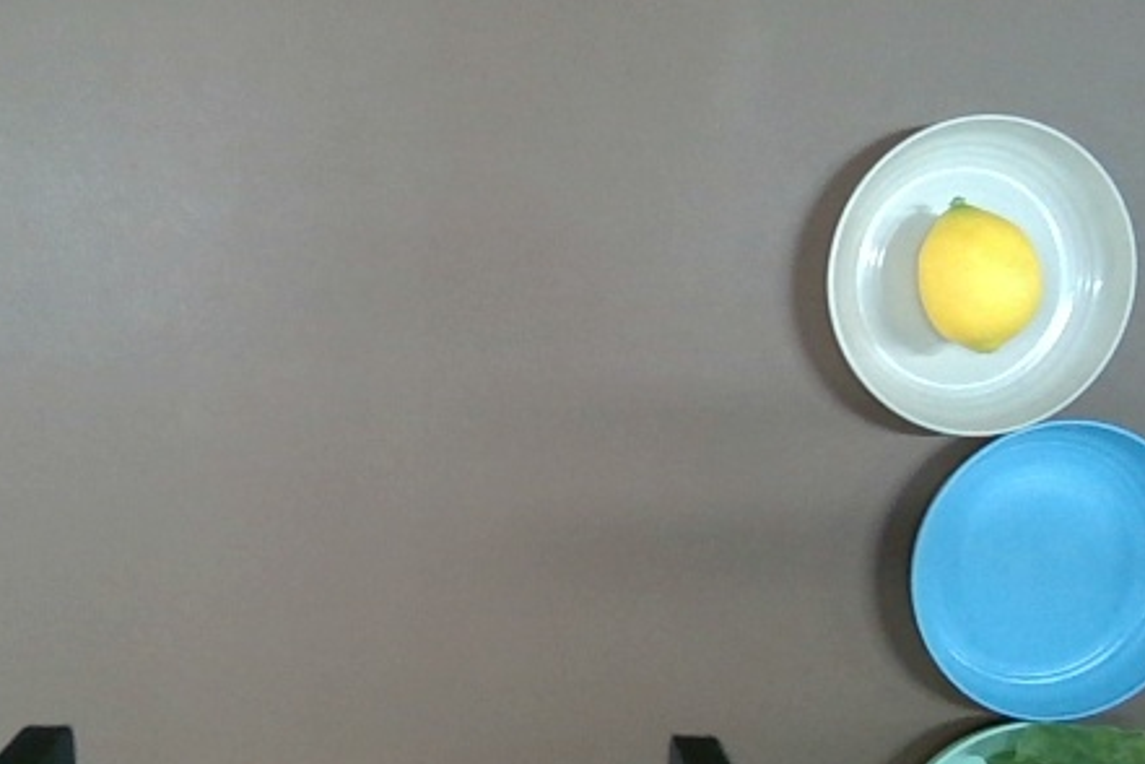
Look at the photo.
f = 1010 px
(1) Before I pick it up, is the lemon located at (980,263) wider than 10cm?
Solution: no
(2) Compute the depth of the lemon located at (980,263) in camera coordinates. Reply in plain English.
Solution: The distance between the lens and the lemon located at (980,263) is 57.4cm.
